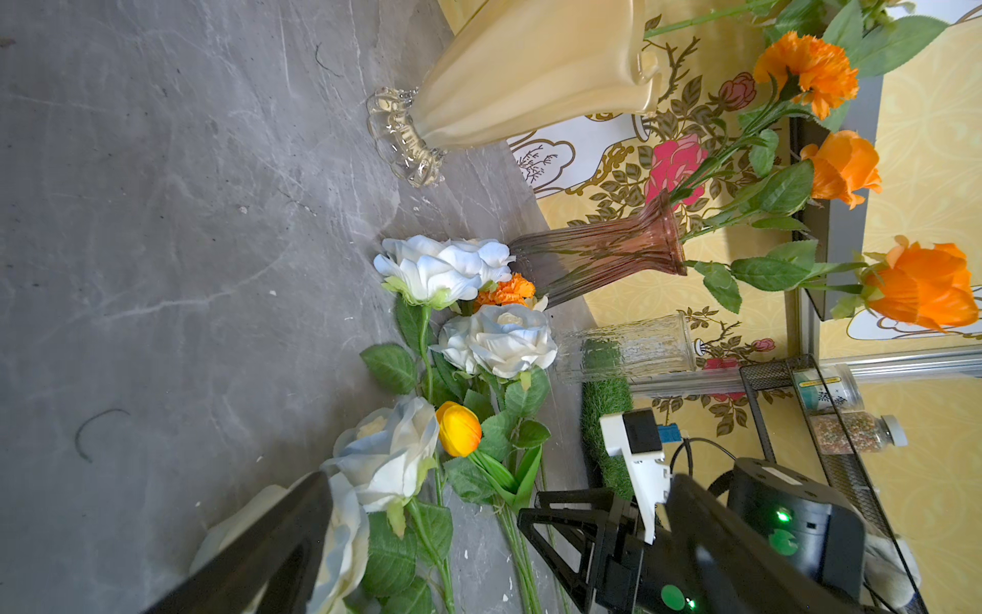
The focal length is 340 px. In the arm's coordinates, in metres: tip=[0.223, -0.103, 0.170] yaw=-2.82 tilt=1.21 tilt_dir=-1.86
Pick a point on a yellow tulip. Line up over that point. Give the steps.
Yellow tulip: pixel (458, 430)
Spot straight below the gripper: (230, 474)
Offset right in the picture: about 0.134 m
Offset up in the picture: about 0.026 m
Picture right, in the arm's axes = (cos(yaw), sin(yaw)) = (cos(-2.82), sin(-2.82)) = (-0.949, -0.316)
Picture up, in the arm's axes = (-sin(yaw), cos(yaw)) = (0.316, -0.949)
Move = offset right * picture right + offset up * picture up = 0.134 * (-0.949, -0.316) + 0.026 * (0.316, -0.949) = (-0.119, -0.067) m
Goal = tip + move = (0.223, -0.103) + (-0.119, -0.067) = (0.104, -0.170) m
Length of the move = sqrt((-0.119)^2 + (-0.067)^2) = 0.137 m
Lined up already (within 0.02 m)? 0.137 >= 0.02, so no
